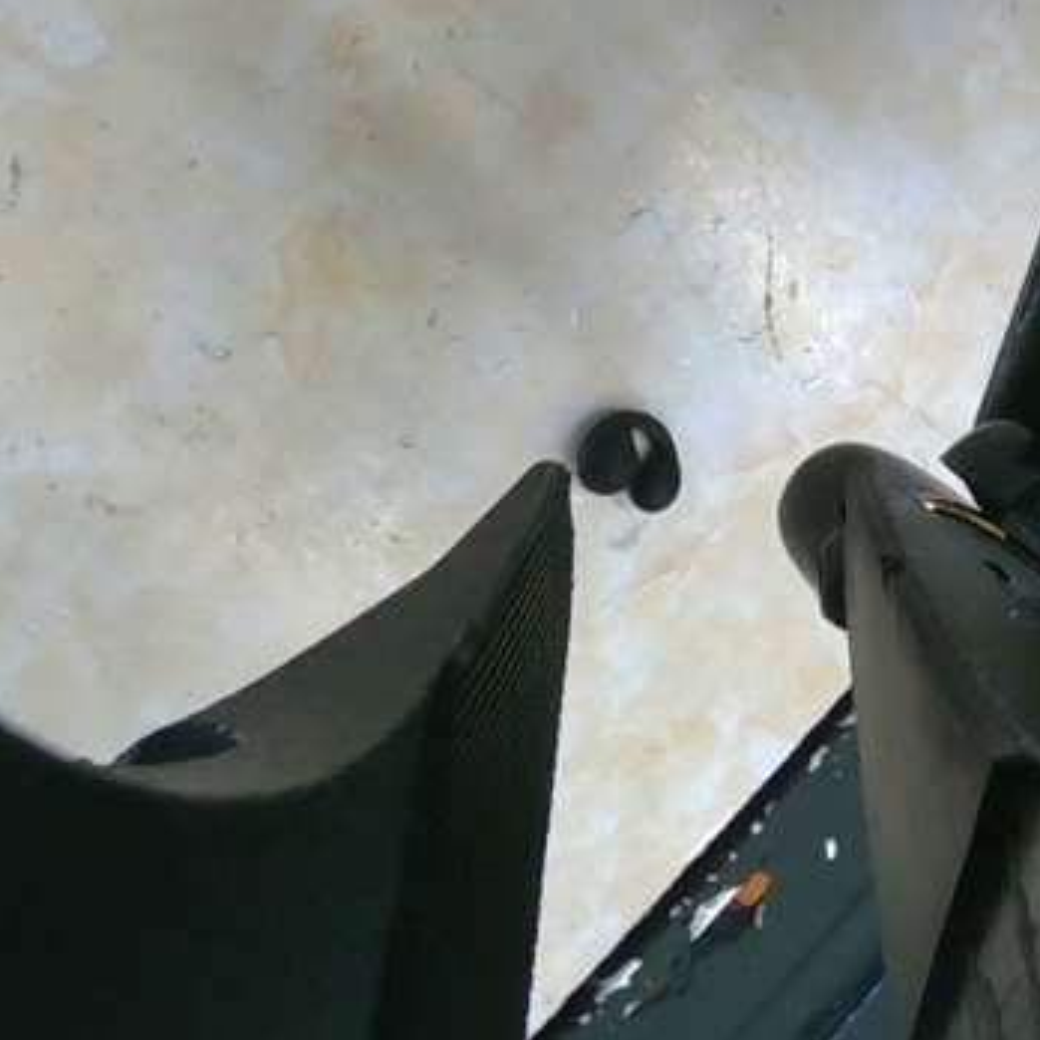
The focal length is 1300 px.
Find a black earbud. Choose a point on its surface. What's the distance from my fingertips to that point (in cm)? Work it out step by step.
Where the fingertips would meet: at (711, 500), depth: about 14.9 cm
Black earbud: at (623, 452), depth: about 30.6 cm
Ahead = object depth - fingertip depth = 30.6 - 14.9 = 15.7 cm
Right of the fingertips: about -2.1 cm
Down from the fingertips: about 0.9 cm
Total distance = sqrt(ahead^2 + right^2 + down^2) = sqrt(15.7^2 + (-2.1)^2 + 0.9^2) = 15.9 cm
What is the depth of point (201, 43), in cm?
27.1
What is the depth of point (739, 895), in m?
0.341
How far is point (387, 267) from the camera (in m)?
0.291
